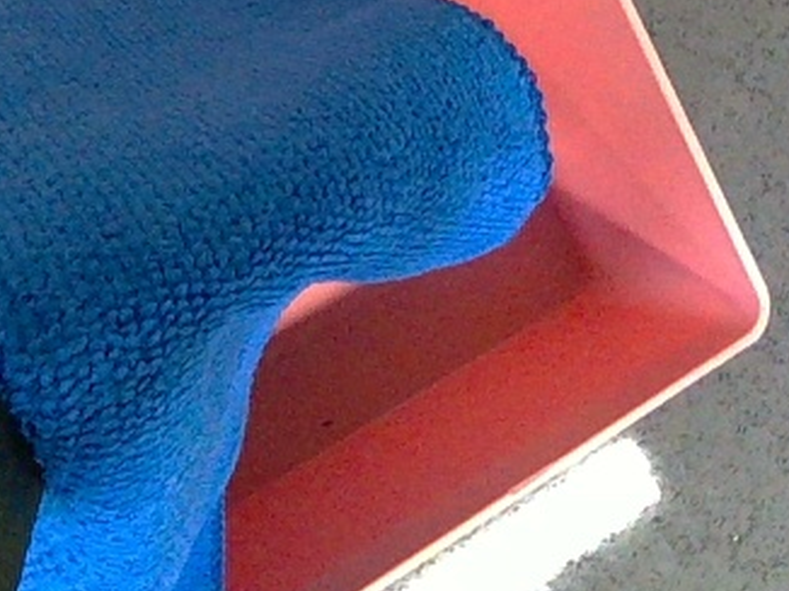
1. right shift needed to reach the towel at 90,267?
no
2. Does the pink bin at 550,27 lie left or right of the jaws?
right
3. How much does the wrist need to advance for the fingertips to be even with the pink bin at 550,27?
about 23.3 cm
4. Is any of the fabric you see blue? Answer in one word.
Yes
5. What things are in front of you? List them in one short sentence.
I see a blue towel and a pinkish-red tray on a speckled grey surface.
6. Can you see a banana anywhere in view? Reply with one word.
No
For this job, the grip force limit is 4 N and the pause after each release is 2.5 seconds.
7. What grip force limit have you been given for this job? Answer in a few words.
4 N
